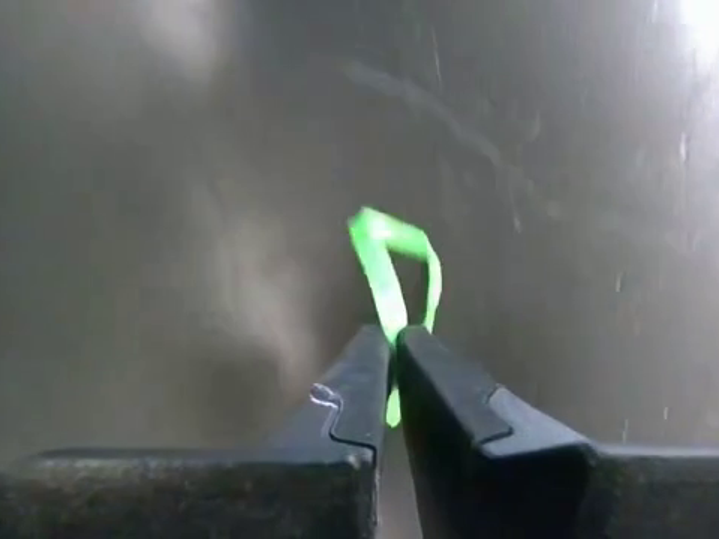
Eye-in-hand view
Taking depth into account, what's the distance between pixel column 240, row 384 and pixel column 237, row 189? roughly 6.4cm
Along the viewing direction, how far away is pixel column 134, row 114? roughly 16.9cm
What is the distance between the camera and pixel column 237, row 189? roughly 16.5cm
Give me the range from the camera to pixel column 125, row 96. roughly 17.0cm
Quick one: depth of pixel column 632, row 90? roughly 17.1cm
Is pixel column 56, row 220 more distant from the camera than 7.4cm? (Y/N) Y
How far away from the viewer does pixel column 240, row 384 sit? roughly 15.6cm
